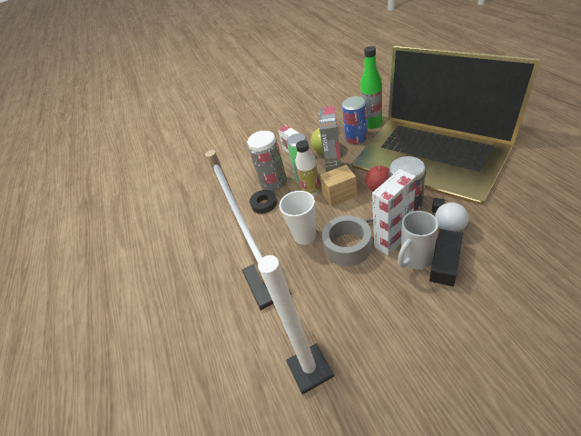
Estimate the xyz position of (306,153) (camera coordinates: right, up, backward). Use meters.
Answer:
(0.038, 0.153, -0.885)

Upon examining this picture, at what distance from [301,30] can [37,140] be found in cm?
125.5

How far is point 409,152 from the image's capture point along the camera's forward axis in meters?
1.002

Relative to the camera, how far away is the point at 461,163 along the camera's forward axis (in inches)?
36.85

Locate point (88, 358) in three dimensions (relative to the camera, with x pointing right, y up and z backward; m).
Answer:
(-0.423, -0.294, -0.774)

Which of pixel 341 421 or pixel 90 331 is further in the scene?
pixel 90 331

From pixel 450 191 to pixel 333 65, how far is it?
2.668ft

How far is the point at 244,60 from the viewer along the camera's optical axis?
5.426ft

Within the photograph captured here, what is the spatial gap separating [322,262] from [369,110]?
51.5 centimetres

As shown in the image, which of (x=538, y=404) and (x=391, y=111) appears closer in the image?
(x=538, y=404)

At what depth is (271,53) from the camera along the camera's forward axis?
1.651m

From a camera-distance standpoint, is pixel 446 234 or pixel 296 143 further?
pixel 296 143

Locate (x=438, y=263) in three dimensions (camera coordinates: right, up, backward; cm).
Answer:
(28.8, -9.0, -72.2)

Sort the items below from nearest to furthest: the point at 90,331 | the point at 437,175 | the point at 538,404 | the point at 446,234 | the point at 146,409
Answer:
1. the point at 538,404
2. the point at 146,409
3. the point at 446,234
4. the point at 90,331
5. the point at 437,175

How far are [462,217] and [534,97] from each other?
58.8cm

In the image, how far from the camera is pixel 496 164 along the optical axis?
2.987 ft

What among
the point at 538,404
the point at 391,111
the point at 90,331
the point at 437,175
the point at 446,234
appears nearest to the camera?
the point at 538,404

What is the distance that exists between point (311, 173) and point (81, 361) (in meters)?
0.654

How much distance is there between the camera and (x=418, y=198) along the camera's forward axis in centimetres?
83.9

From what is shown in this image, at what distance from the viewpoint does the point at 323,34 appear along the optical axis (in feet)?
5.528

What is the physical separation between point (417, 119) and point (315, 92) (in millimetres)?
427

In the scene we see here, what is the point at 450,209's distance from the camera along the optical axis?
2.540ft

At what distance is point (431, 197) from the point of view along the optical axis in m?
0.894
